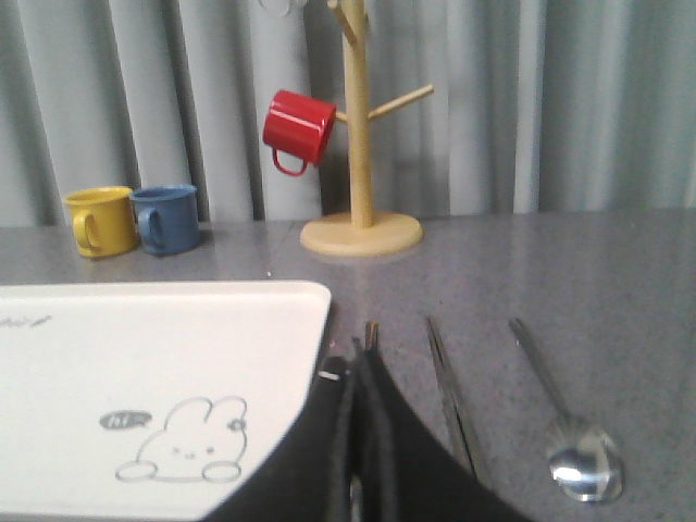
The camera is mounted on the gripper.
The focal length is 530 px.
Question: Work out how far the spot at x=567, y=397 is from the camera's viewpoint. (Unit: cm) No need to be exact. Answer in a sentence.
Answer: Looking through the camera, the spot at x=567, y=397 is about 33 centimetres away.

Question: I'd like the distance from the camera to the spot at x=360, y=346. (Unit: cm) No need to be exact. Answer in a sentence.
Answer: Along the camera's viewing axis, the spot at x=360, y=346 is 40 centimetres out.

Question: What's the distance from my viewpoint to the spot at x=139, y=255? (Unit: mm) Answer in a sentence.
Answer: The z-distance from the camera to the spot at x=139, y=255 is 632 millimetres.

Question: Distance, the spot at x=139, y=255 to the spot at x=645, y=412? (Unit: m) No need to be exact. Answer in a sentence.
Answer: Measured in 3D, the distance from the spot at x=139, y=255 to the spot at x=645, y=412 is 0.53 metres.

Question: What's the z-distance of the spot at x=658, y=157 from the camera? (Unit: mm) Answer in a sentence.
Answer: The depth of the spot at x=658, y=157 is 692 millimetres.

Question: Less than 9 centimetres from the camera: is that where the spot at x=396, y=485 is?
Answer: Yes.

